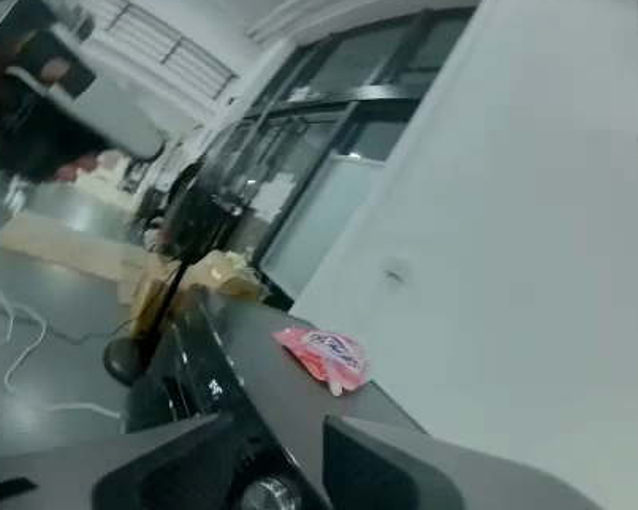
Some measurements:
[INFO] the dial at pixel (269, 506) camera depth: 0.16 metres
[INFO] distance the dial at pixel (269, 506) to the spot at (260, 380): 0.17 metres
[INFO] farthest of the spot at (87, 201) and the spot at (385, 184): The spot at (87, 201)
